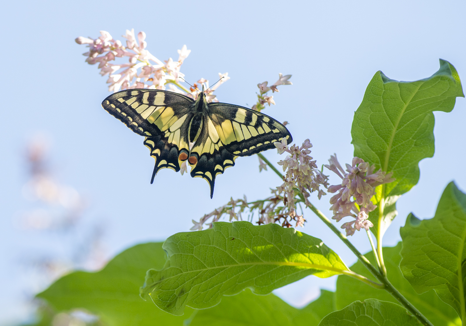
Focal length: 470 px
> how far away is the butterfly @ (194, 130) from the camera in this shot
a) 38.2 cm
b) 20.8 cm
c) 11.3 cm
b
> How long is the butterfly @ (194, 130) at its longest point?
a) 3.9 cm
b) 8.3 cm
b
